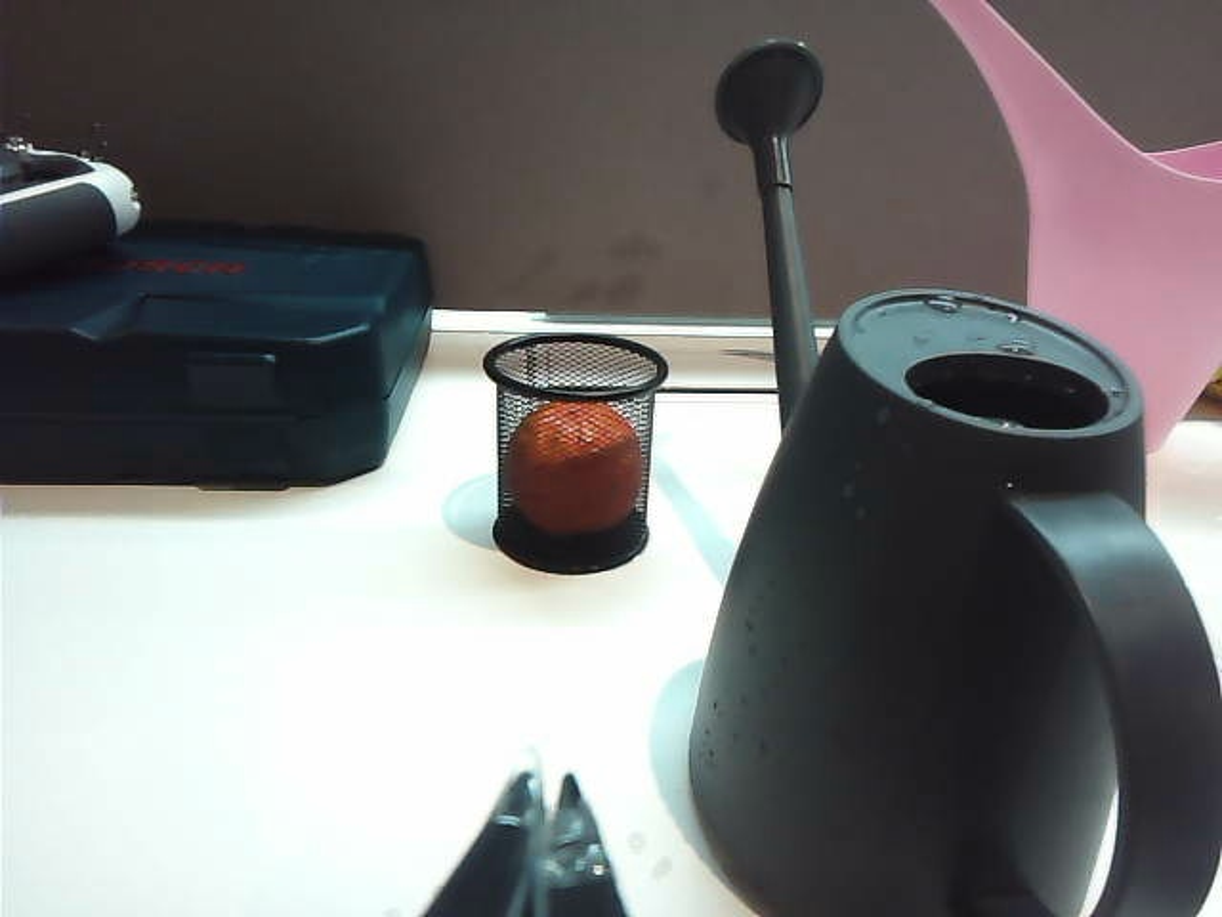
- Give the orange ball's coordinates in the camera frame, in cm, with axes x right, y down, z forward.
= (-2.5, 0.3, 41.3)
- Write the position of the kettle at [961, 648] relative to the camera as x, y, z, in cm, using the axes x right, y down, z forward.
= (8.2, 4.6, 21.4)
